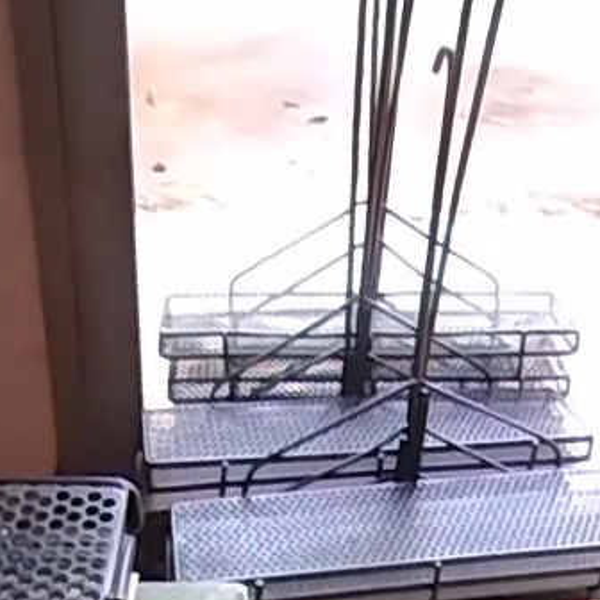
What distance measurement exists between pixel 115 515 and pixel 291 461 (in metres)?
0.778

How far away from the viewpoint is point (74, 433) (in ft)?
4.634

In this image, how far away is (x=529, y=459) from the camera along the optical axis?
53.58 inches

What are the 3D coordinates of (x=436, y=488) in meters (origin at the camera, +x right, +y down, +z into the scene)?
(0.182, 0.251, 1.312)

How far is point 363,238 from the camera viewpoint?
1.547m

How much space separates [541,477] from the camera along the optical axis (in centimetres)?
133.7

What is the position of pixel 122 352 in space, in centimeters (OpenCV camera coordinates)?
(-23.8, 7.1, 134.5)

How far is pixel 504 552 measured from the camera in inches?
47.36

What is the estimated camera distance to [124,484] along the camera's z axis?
576 mm

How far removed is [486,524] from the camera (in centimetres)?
126.9

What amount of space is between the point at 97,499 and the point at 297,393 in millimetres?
969

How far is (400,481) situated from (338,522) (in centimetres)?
12.6

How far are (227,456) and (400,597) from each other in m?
0.300

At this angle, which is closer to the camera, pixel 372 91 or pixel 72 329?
pixel 72 329

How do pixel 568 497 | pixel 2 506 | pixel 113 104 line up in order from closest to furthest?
pixel 2 506, pixel 113 104, pixel 568 497

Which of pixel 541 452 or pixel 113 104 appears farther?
pixel 541 452

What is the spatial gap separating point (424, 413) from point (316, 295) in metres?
0.353

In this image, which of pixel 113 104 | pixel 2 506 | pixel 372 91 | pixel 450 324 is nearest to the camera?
pixel 2 506

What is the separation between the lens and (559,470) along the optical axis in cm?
135.6

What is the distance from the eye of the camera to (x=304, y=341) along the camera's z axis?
4.929ft

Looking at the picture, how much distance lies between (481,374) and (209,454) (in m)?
0.464

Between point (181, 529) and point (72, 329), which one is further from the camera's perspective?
point (72, 329)

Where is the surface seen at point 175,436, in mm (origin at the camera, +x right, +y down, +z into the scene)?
(-173, 191, 1388)
